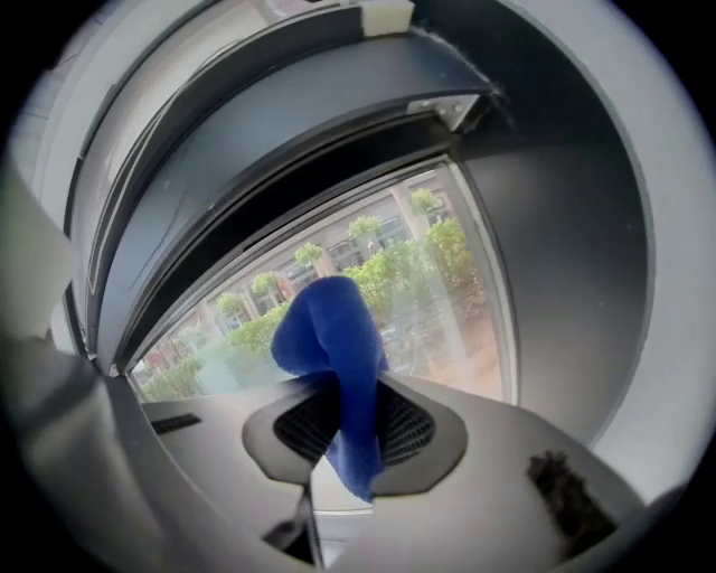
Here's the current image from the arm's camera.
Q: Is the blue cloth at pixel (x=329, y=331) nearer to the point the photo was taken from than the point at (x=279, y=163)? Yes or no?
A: no
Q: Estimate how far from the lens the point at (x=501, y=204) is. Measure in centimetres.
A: ~9.6 centimetres
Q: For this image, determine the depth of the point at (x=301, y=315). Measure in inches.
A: ~4.1 inches
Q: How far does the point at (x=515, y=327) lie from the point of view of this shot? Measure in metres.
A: ~0.128 metres
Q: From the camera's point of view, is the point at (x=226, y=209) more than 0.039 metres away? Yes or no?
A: yes
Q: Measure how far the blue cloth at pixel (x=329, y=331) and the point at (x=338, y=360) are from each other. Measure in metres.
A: ~0.017 metres
